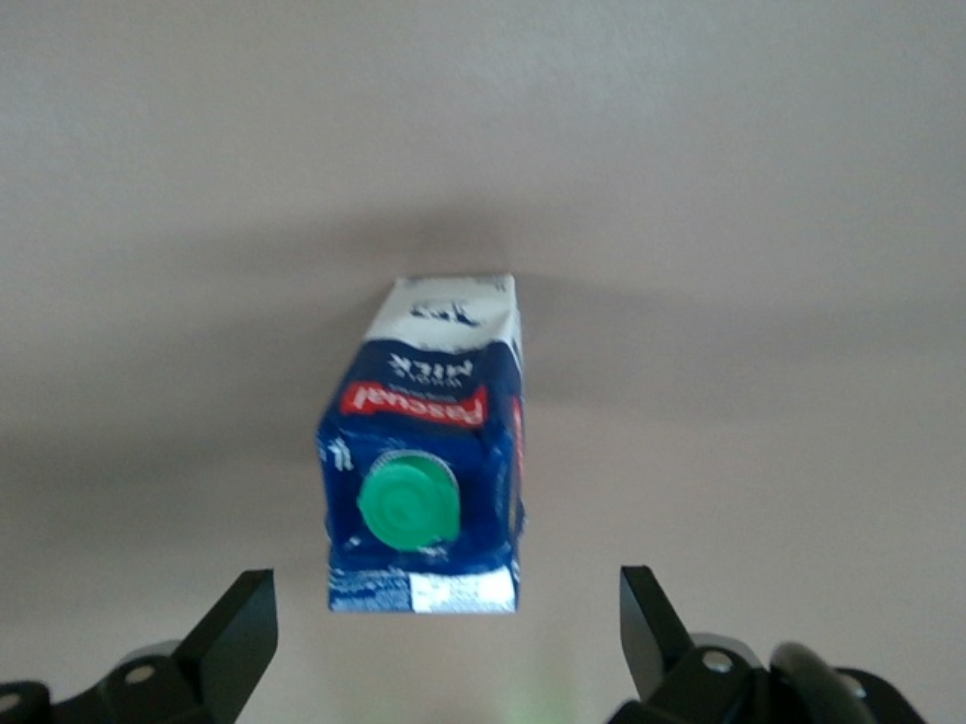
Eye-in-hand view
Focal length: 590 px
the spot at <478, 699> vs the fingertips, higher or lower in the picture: lower
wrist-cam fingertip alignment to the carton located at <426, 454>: 0.9 centimetres to the left; 2.4 centimetres up
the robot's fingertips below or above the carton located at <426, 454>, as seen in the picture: below
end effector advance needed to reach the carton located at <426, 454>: 4.2 centimetres
